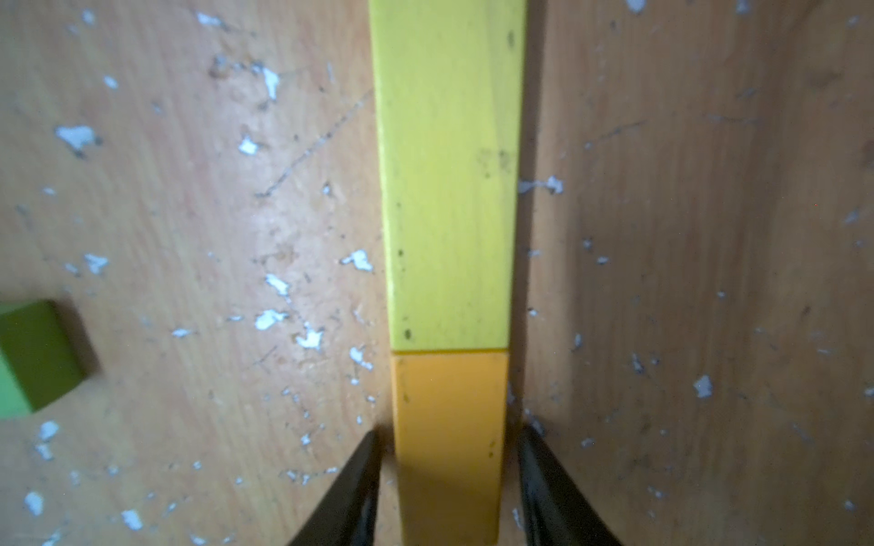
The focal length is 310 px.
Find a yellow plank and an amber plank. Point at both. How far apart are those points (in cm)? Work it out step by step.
Yellow plank: at (449, 189), depth ≈ 6.5 cm
Amber plank: at (449, 426), depth ≈ 7.8 cm
Gap across the image ≈ 5.3 cm
Depth gap = 7.8 − 6.5 = 1.3 cm
Distance = √(gap across the image² + depth gap²) = √(5.3² + 1.3²) = 5.5 cm
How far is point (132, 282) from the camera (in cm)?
8.0
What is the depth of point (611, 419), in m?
0.096
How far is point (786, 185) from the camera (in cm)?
7.9
